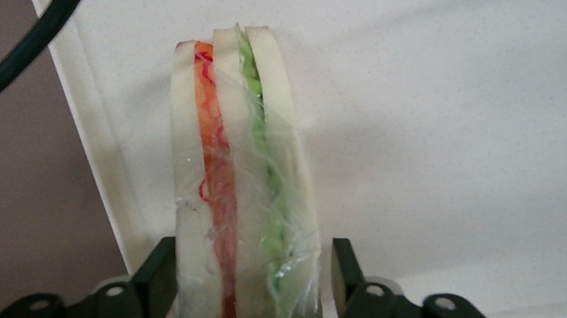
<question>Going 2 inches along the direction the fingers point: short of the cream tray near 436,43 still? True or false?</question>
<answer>False.</answer>
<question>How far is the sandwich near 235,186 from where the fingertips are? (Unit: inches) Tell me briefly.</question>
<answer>That's about 1.8 inches.</answer>
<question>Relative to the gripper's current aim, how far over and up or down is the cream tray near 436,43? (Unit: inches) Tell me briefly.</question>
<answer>Adjust 3.3 inches to the right and 3.6 inches up.</answer>
